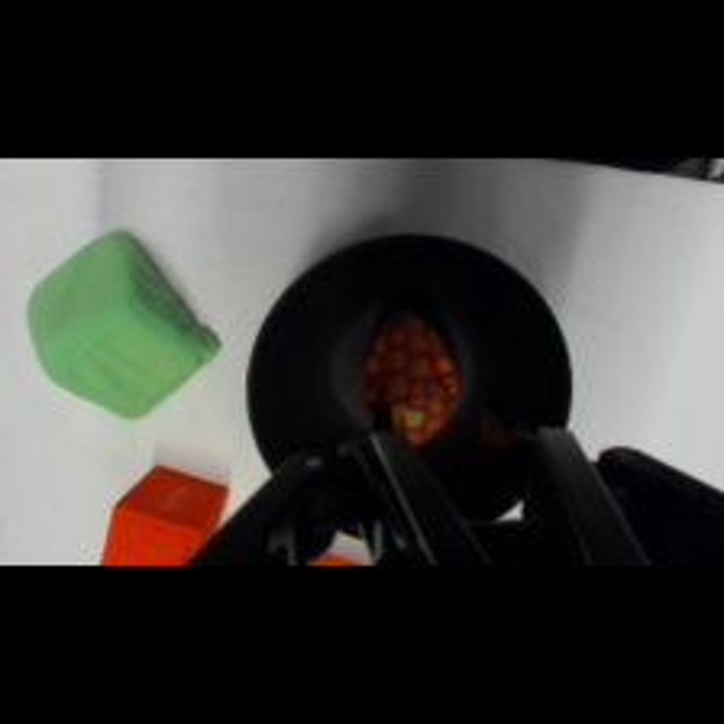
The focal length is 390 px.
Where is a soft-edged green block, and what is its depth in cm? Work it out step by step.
Position in the image: (108, 324)
Opposite edges: (59, 268), (163, 396)
Apparent size = sqrt((163 - 59)**2 + (396 - 268)**2) = 165 px
Real size ~ 9.9 cm
Distance from the camera = focal length * real size / apparent size = 390 * 9.9 / 165 = 23.4 cm
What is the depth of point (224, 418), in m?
0.276
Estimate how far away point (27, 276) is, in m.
0.252
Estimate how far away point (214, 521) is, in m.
0.265
